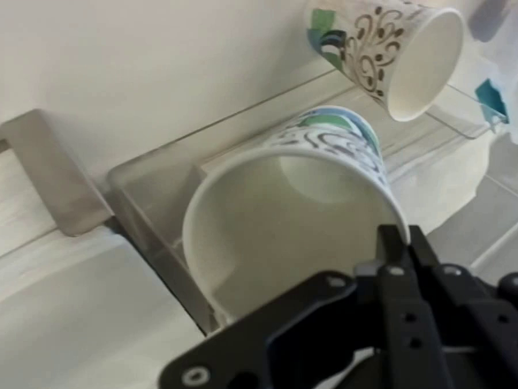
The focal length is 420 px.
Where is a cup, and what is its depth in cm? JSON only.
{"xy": [390, 41], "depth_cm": 29.2}
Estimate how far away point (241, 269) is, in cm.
18.9
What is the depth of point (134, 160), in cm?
33.8
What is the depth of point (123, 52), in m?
0.281
